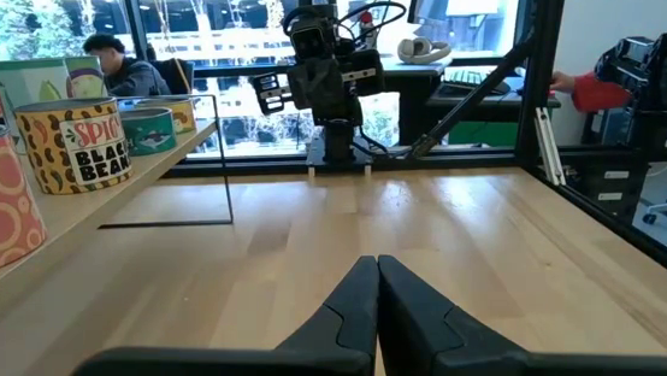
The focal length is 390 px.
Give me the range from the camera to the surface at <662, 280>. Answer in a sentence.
The scene depth at the surface at <662, 280> is 394 mm.
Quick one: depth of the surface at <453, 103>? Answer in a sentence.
The distance from the camera to the surface at <453, 103> is 1119 mm.
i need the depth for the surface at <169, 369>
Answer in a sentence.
The photo places the surface at <169, 369> at a depth of 35 mm.
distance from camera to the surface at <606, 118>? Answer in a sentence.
From the lens, the surface at <606, 118> is about 3049 mm away.
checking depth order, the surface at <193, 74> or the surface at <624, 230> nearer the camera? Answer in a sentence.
Of the surface at <193, 74> and the surface at <624, 230>, the one in front from the camera's view is the surface at <624, 230>.
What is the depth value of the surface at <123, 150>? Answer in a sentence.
The photo places the surface at <123, 150> at a depth of 293 mm.
